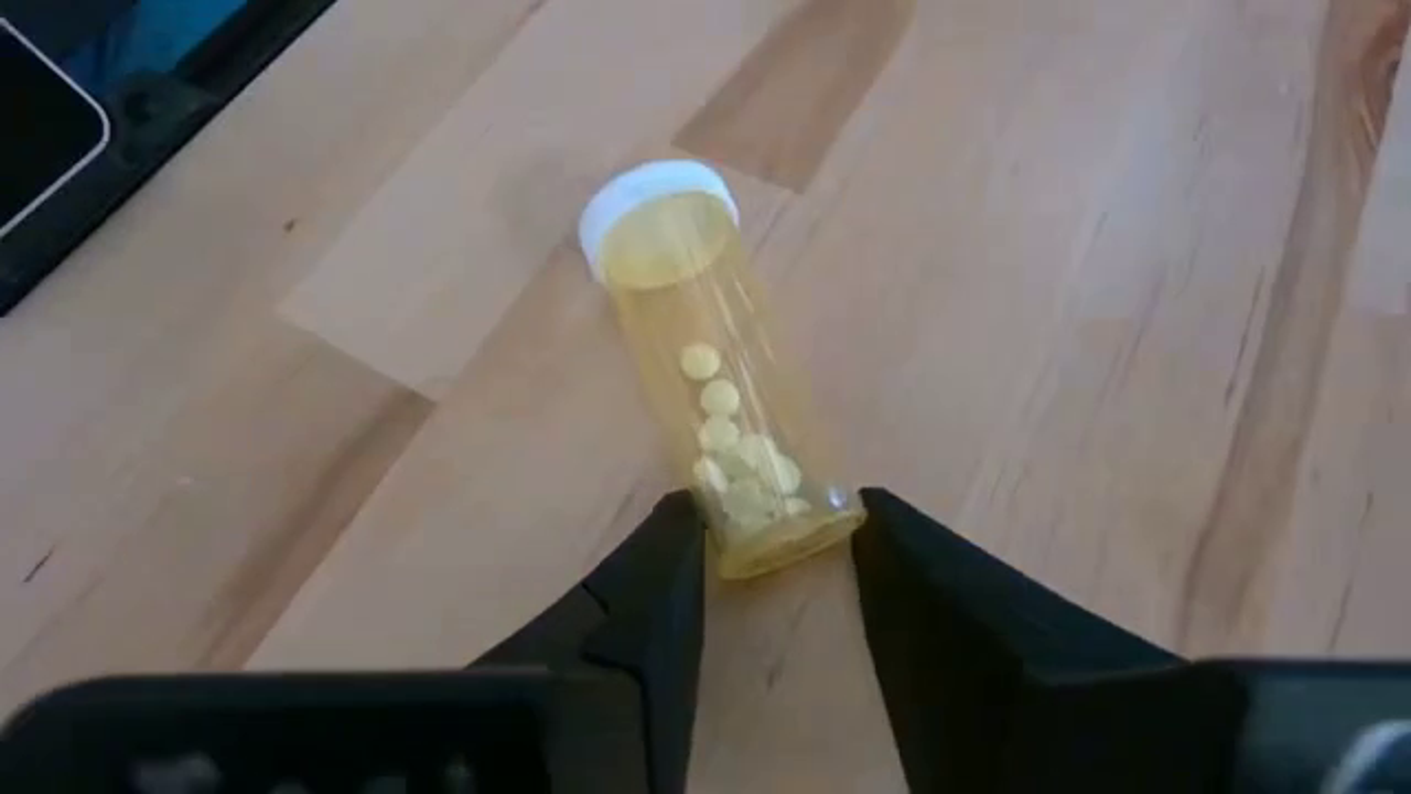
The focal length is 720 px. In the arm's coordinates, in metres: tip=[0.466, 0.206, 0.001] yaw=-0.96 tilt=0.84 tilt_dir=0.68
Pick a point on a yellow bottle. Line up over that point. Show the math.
Yellow bottle: pixel (711, 393)
Going straight down, the gripper lands at: (789, 518)
Offset right in the image: about -0.013 m
Offset up in the image: about 0.022 m
Image right, in the arm's axes = (cos(yaw), sin(yaw)) = (cos(-0.96), sin(-0.96)) = (0.574, -0.819)
Image up, in the arm's axes = (-sin(yaw), cos(yaw)) = (0.819, 0.574)
Move = offset right * image right + offset up * image up = -0.013 * (0.574, -0.819) + 0.022 * (0.819, 0.574) = (0.011, 0.023) m
Goal = tip + move = (0.466, 0.206) + (0.011, 0.023) = (0.477, 0.229) m
Distance to move = sqrt(0.011^2 + 0.023^2) = 0.025 m
Lined up to begin with (within 0.02 m)? 0.025 >= 0.02, so no
